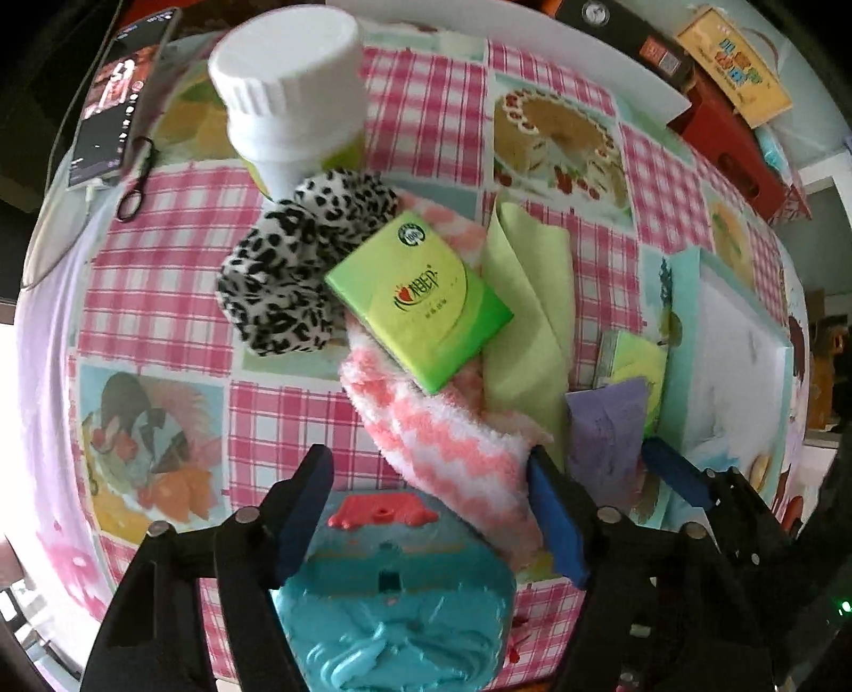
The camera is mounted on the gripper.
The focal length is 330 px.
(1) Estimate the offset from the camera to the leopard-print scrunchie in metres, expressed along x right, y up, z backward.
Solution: (-0.052, 0.038, -0.113)
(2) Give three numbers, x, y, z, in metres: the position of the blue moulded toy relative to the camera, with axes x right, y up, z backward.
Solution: (-0.008, -0.068, -0.074)
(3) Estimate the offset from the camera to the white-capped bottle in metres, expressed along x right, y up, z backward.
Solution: (-0.040, 0.080, -0.069)
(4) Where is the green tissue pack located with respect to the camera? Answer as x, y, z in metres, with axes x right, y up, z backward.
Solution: (-0.001, 0.025, -0.122)
